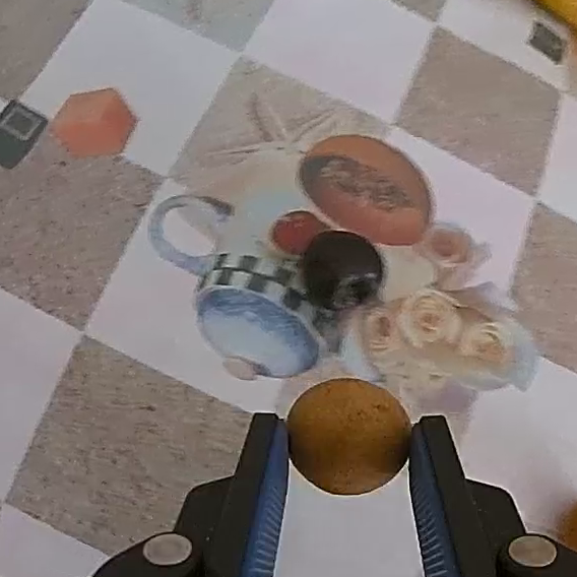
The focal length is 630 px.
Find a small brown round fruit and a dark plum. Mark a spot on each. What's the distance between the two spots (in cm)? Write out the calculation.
Small brown round fruit: pixel (348, 437), depth: about 12.2 cm
Dark plum: pixel (343, 269), depth: about 19.9 cm
Gap across the image: about 3.3 cm
Depth gap = 19.9 - 12.2 = 7.7 cm
Distance = sqrt(gap across the image^2 + depth gap^2) = sqrt(3.3^2 + 7.7^2) = 8.4 cm
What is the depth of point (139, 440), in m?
0.185
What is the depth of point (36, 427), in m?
0.177
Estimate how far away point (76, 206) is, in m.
0.202
